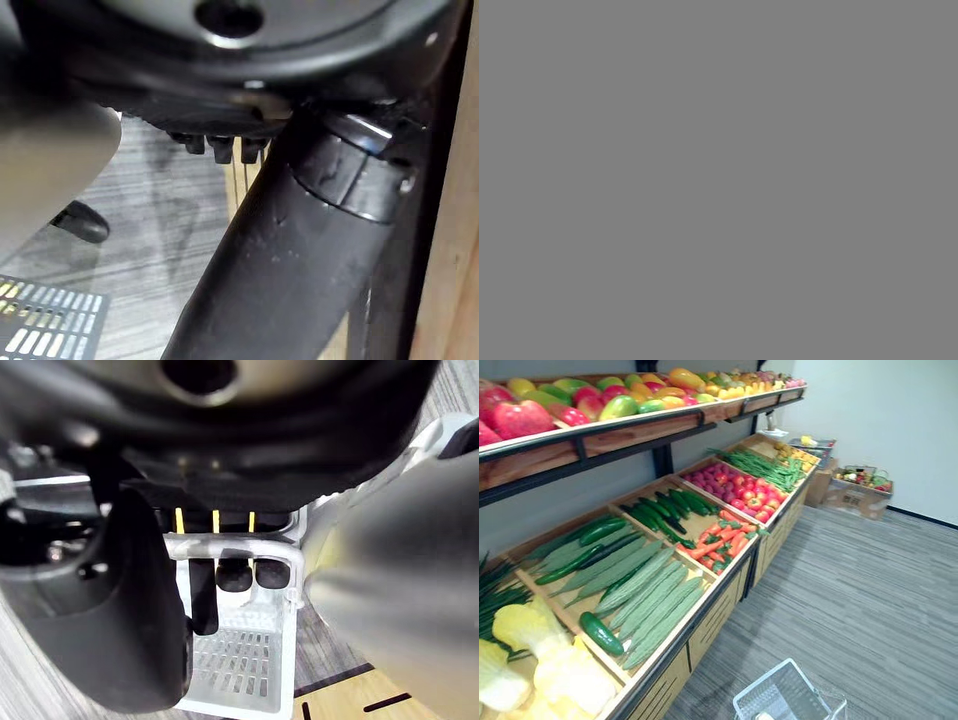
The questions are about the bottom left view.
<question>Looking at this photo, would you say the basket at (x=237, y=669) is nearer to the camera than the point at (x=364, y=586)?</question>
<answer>No</answer>
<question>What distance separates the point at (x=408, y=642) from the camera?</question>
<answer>Around 85 mm</answer>
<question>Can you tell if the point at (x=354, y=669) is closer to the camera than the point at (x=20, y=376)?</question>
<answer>No</answer>
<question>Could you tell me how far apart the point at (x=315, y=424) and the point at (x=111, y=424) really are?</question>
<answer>Around 37 mm</answer>
